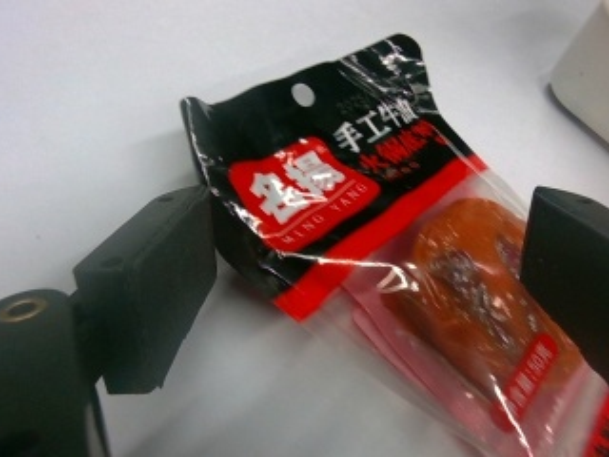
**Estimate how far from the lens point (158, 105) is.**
Point (158, 105) is at a depth of 14.3 cm.

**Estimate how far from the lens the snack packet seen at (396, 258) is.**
The snack packet seen at (396, 258) is at a depth of 11.3 cm.

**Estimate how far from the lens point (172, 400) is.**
Point (172, 400) is at a depth of 9.7 cm.

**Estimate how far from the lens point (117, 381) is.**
Point (117, 381) is at a depth of 7.5 cm.

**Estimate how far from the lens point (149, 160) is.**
Point (149, 160) is at a depth of 13.1 cm.

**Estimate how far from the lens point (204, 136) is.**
Point (204, 136) is at a depth of 11.5 cm.

